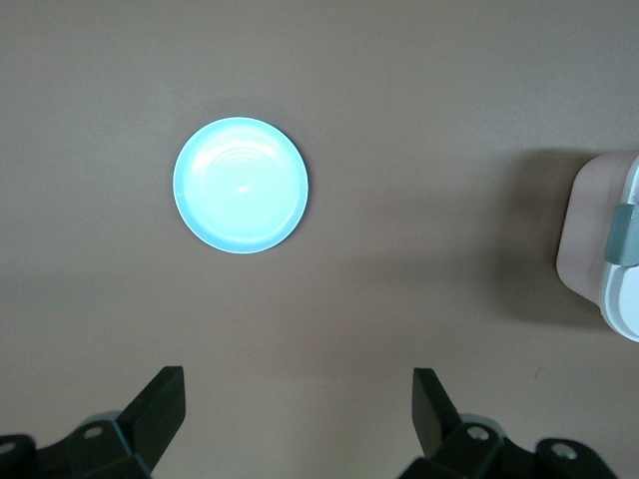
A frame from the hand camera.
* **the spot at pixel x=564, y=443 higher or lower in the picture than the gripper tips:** lower
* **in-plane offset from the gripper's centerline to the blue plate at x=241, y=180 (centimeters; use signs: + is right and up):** [-10.5, +11.8]
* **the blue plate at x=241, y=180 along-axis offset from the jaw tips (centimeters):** 39.0
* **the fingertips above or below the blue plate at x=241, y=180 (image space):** below
